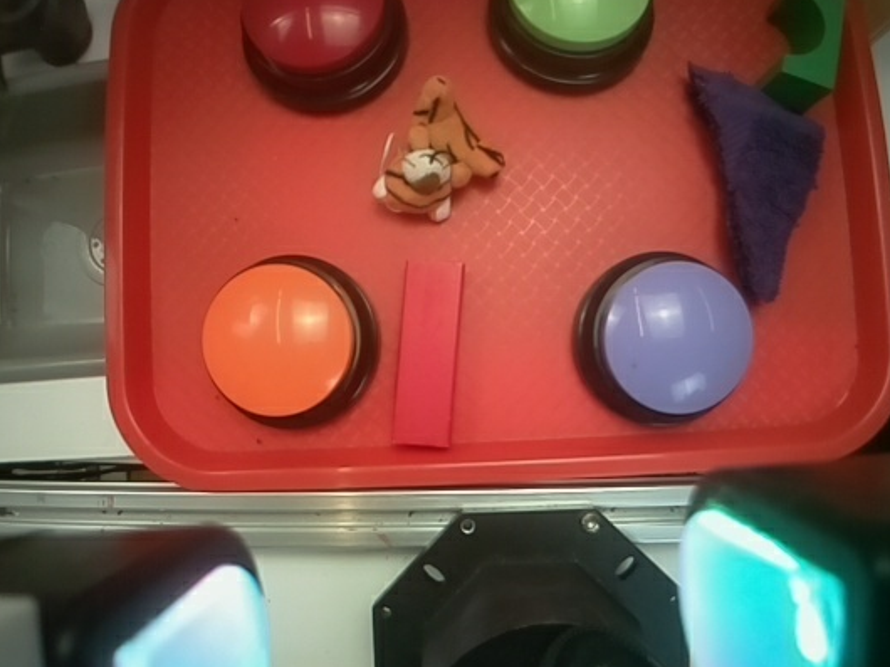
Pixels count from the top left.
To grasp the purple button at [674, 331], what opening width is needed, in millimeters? 82 mm
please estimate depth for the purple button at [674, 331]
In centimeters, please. 25.7 cm
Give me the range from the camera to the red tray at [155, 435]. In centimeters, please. 28.0 cm
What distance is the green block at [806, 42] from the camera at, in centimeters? 28.1 cm
